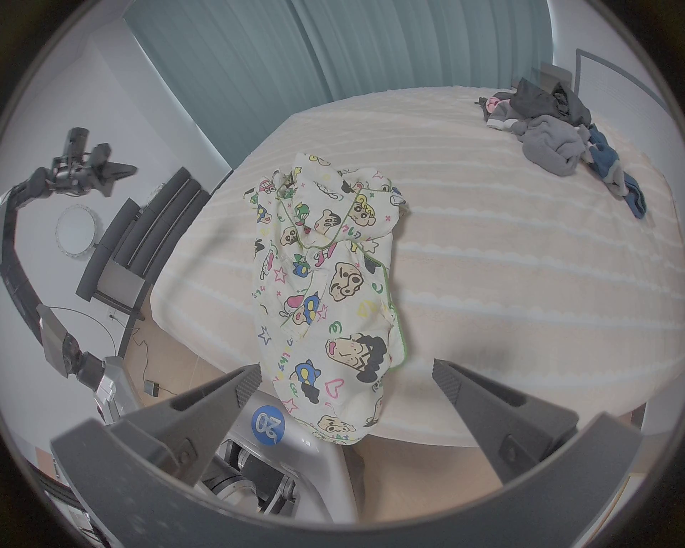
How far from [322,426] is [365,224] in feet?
0.879

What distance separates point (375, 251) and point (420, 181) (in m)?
0.200

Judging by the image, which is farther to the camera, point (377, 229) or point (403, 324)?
point (377, 229)

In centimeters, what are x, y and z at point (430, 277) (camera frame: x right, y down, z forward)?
(11.3, 0.4, 22.5)

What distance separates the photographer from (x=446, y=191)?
28.5 cm

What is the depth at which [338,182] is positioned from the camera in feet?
1.038

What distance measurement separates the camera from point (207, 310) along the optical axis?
32.5 centimetres

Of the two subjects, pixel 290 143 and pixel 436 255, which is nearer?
pixel 436 255

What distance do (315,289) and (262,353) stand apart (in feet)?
0.391

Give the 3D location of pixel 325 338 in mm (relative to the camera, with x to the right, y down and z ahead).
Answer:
(-18, 69, 190)

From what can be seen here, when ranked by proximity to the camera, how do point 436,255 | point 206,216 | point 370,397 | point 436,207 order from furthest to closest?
point 206,216
point 436,207
point 436,255
point 370,397

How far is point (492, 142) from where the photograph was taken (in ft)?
1.032

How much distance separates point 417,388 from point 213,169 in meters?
2.760

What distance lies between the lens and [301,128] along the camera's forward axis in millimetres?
747

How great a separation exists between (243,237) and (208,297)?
15.9cm

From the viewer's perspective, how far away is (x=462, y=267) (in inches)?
8.51

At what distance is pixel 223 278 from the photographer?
351 millimetres

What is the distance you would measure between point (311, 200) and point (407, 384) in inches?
11.64

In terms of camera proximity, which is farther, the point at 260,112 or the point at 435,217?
the point at 260,112

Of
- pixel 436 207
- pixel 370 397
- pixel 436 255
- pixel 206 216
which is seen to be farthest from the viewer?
pixel 206 216

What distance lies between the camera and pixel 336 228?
26.2 cm

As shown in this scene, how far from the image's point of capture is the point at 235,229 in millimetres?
439

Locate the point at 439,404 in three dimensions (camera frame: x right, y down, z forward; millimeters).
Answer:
(101, 137, 155)
